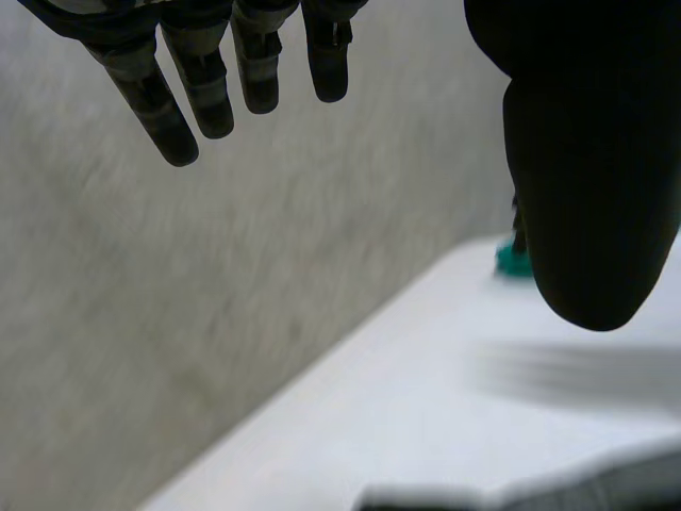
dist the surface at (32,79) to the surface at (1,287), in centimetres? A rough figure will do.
26
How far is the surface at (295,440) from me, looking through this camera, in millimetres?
525
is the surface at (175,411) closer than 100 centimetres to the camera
yes
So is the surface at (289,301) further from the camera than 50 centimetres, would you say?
yes
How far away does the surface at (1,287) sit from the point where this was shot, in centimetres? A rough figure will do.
49
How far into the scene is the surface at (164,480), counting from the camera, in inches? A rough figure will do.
22
